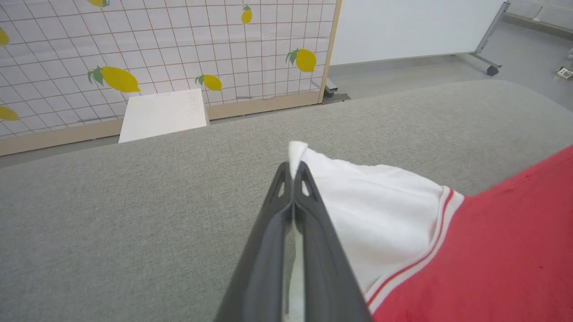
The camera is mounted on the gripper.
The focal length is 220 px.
[request] The red short-sleeved jersey T-shirt located at column 493, row 250 is how far from the camera?
A. 174 mm B. 99 mm
[reply] A. 174 mm
[request] Which is nearer in depth, the grey fabric-covered table located at column 134, row 215 or the lemon-printed grid panel located at column 156, row 49?
A. the lemon-printed grid panel B. the grey fabric-covered table
[reply] B. the grey fabric-covered table
[request] Straight-line distance, the lemon-printed grid panel located at column 156, row 49 to the red short-sleeved jersey T-shirt located at column 493, row 250?
A. 1590 mm B. 3299 mm C. 6846 mm D. 766 mm
[reply] D. 766 mm
[request] camera distance: the flat white slab located at column 163, row 114 less than point column 433, row 169?
A. No B. Yes
[reply] A. No
